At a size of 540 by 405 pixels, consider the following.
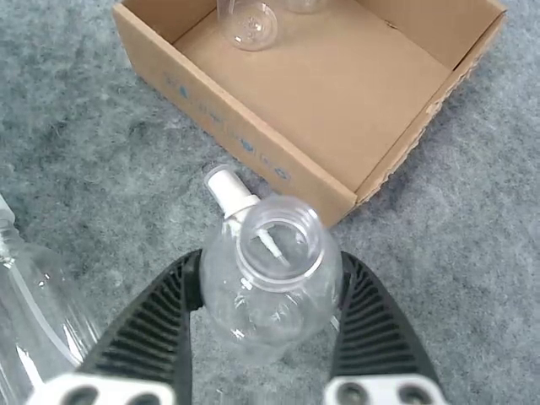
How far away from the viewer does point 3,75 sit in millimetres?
231

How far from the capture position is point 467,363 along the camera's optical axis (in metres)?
0.206

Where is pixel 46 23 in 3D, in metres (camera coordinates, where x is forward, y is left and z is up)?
(0.246, 0.150, 0.117)

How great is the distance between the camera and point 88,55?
24.0 cm

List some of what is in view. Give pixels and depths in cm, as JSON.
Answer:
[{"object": "capped bottle", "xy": [272, 295], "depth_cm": 11.1}, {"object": "cardboard box", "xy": [212, 110], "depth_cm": 19.3}]

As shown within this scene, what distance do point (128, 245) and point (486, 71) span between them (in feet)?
0.858

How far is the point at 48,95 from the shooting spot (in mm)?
229

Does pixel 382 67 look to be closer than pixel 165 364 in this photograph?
No

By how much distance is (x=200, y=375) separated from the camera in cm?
19.0

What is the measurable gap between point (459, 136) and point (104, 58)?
23.2 centimetres

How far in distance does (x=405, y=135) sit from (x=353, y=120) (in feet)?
0.119

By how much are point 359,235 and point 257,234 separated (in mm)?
118

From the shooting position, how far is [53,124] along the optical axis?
0.223 m

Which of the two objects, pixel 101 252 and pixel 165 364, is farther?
pixel 101 252

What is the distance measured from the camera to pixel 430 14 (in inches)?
9.57

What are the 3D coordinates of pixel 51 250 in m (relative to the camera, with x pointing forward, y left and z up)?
(0.200, 0.119, -0.025)

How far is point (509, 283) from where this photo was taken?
0.727ft

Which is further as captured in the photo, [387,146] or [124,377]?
[387,146]
